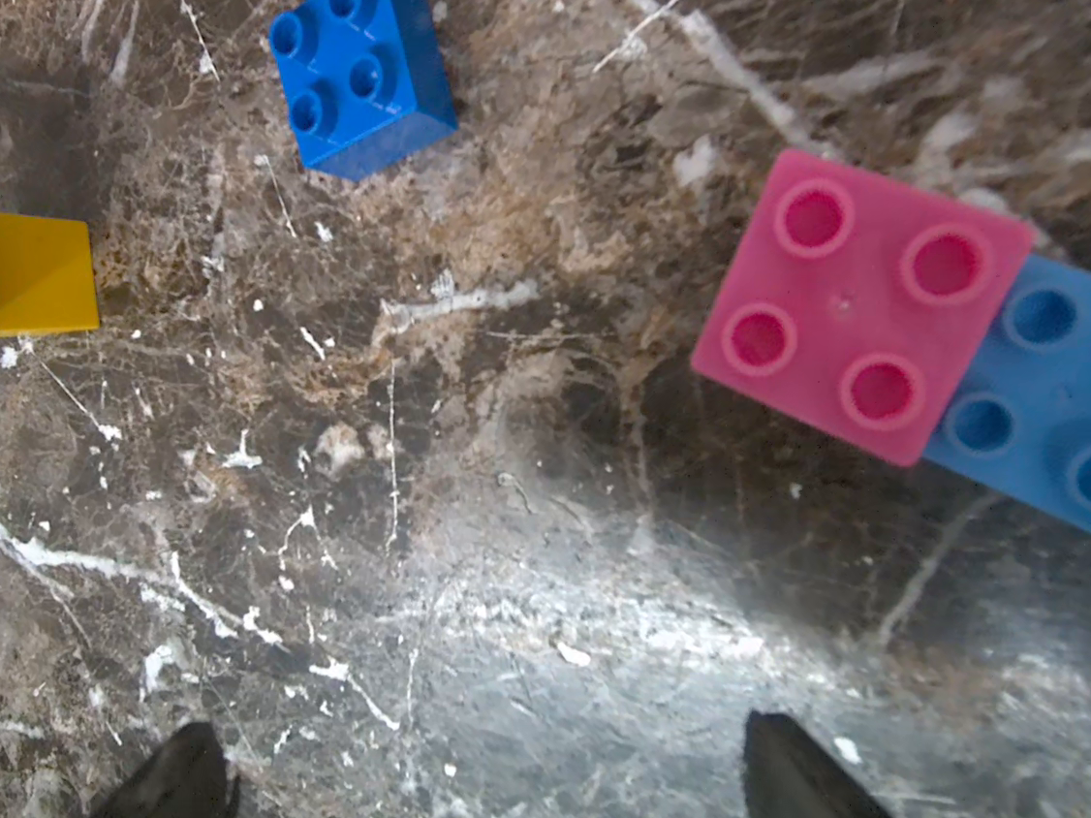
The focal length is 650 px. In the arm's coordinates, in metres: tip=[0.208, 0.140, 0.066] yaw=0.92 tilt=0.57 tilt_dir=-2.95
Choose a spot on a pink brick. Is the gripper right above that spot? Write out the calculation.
Pink brick: at (855, 308)
Spot straight below the gripper: (601, 596)
Gap right in the image ≈ 0.045 m
Gap up in the image ≈ 0.061 m
Image right, in the arm's axes = (cos(yaw), sin(yaw)) = (cos(0.92), sin(0.92)) = (0.606, 0.796)
Image up, in the arm's axes = (-sin(yaw), cos(yaw)) = (-0.796, 0.606)
Move = gap right · image right + gap up · image up = 0.045 · (0.606, 0.796) + 0.061 · (-0.796, 0.606) = (-0.021, 0.073) m
Target = tip + move = (0.208, 0.140) + (-0.021, 0.073) = (0.187, 0.213) m
Distance to move = √((-0.021)² + 0.073²) = 0.076 m
Lined up (within 0.02 m)? 0.076 ≥ 0.02, so no
